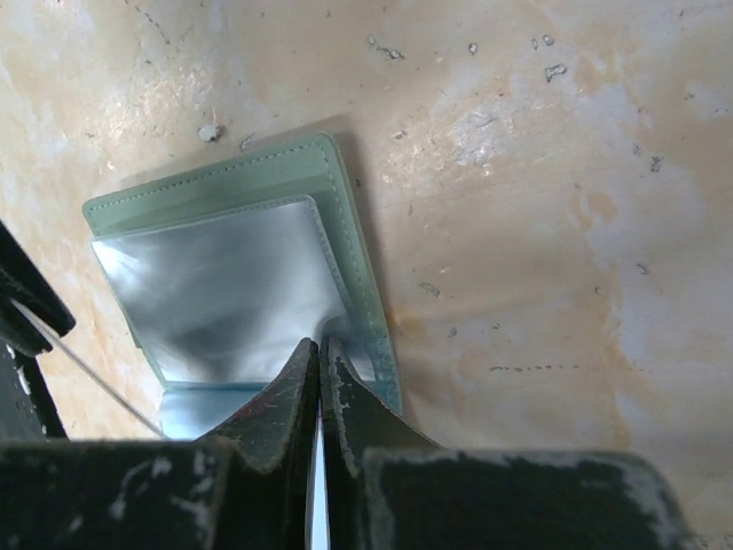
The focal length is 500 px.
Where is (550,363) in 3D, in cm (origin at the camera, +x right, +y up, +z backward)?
(4.5, -2.2, -12.6)

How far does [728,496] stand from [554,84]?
3.93 inches

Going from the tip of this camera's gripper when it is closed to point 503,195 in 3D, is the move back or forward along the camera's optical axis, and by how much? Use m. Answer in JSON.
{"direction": "back", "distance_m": 0.028}

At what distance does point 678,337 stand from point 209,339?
137mm

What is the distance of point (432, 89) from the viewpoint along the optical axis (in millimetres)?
121

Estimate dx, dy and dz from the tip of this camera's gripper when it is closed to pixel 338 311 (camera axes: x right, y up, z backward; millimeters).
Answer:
(6, 11, 3)

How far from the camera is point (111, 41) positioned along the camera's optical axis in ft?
0.539

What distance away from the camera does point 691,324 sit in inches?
4.33

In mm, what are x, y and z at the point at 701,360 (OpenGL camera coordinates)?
(72, -18, -111)

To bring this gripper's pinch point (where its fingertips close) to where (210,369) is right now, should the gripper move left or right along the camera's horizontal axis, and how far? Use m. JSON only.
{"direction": "left", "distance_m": 0.043}

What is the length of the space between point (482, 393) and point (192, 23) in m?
0.138

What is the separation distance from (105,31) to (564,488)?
194 mm

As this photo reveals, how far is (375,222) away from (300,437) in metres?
0.069

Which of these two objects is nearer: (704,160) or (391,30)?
(704,160)

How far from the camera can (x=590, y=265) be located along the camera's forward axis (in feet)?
0.380

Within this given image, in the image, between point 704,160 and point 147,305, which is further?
point 147,305

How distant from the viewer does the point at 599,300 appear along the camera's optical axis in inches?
4.60

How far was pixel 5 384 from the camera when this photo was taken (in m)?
0.262

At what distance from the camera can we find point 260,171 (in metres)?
0.147

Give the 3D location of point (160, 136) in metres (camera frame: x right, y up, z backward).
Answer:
(-0.070, 0.047, -0.165)

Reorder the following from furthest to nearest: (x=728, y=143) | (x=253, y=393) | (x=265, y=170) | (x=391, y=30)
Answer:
(x=253, y=393) → (x=265, y=170) → (x=391, y=30) → (x=728, y=143)

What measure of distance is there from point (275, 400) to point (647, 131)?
0.304 feet

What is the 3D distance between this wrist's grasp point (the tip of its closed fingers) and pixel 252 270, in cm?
3.2

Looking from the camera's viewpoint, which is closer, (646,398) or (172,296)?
(646,398)

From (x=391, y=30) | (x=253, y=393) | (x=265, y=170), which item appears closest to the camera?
(x=391, y=30)

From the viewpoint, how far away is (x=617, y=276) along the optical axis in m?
0.114

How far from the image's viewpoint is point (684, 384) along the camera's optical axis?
0.113 metres
